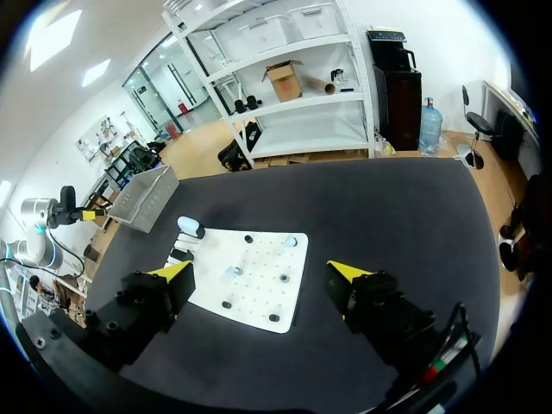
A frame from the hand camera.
Input: What is the distance between point [291, 96] and point [306, 57], measured point to point in cm? Reply in plain English.
Output: Best guess: 52cm.
Input: the depth at point [202, 113] in cm? Reply in plain English.
Output: 366cm, roughly.
Input: What depth does the camera see point [340, 180] at in cm? Reply in plain English.
Output: 34cm or so.
Input: Say the depth of point [291, 96]. Measure in cm. Reply in plain English.
Output: That's 116cm.
Input: What depth would a depth sensor at the camera report for point [272, 82] in cm? Reply in plain English.
Output: Its depth is about 111cm.
Input: nearer the camera? point [306, 57] or point [416, 266]
Reply in plain English.
Output: Point [416, 266] is closer.
Input: Calculate the distance from point [239, 139] to point [340, 180]. Measure in cm. Reply in plain English.
Output: Roughly 144cm in a straight line.
